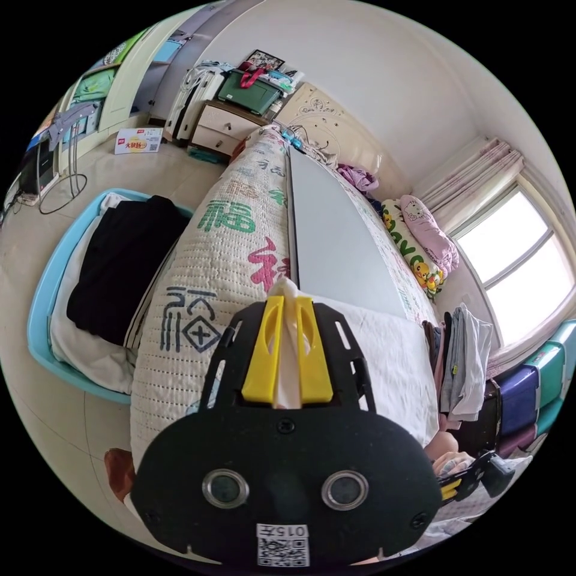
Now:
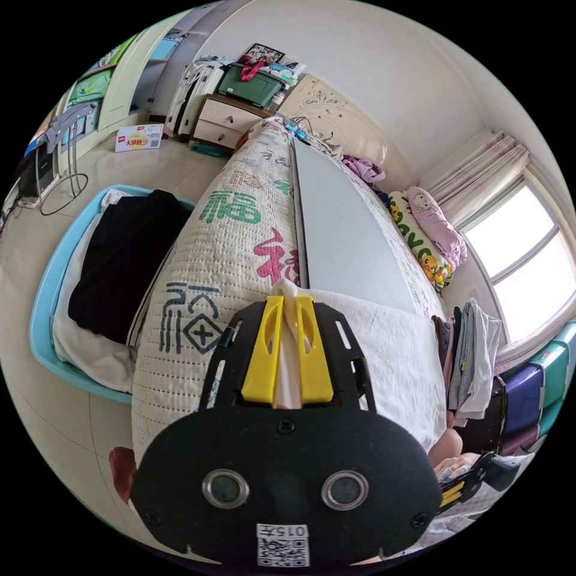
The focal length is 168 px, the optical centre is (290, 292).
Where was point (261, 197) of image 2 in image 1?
[256, 207]
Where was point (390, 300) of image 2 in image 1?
[379, 306]
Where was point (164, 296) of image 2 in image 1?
[164, 299]
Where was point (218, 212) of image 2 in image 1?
[216, 221]
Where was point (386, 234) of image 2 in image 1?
[377, 242]
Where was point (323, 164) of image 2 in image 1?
[317, 173]
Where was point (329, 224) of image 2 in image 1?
[320, 233]
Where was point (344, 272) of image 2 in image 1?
[334, 279]
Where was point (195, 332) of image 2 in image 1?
[193, 333]
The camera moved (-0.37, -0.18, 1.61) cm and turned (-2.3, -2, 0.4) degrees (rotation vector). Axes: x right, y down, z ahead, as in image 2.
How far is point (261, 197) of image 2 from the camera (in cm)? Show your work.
Match in image 1: (256, 207)
Lens distortion: too large to triangulate
Depth by eye: about 29.9 cm
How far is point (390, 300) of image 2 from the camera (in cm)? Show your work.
Match in image 1: (379, 306)
Lens distortion: too large to triangulate
Depth by eye: about 34.6 cm
